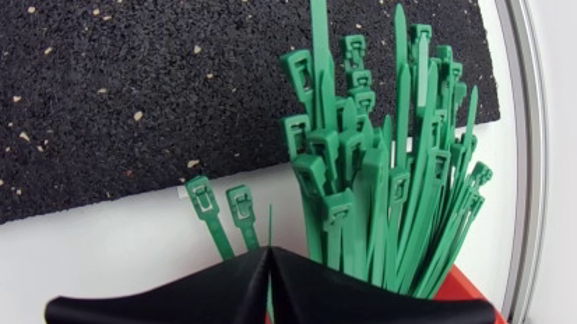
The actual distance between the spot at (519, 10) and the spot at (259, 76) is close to 14.1 inches.
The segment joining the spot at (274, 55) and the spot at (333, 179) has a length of 4.2 inches.
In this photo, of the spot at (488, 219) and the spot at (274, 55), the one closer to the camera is the spot at (274, 55).
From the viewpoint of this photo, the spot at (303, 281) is 2.7 inches away.
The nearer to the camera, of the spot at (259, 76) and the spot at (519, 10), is the spot at (259, 76).
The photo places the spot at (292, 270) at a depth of 3.1 inches.
